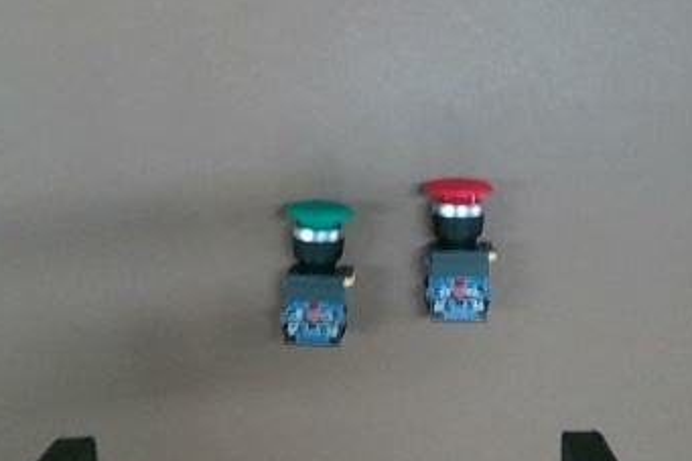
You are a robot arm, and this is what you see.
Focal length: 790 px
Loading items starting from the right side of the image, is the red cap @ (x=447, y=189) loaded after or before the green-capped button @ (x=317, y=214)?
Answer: Before
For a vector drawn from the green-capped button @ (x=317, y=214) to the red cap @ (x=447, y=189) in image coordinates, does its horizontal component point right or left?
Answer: Right
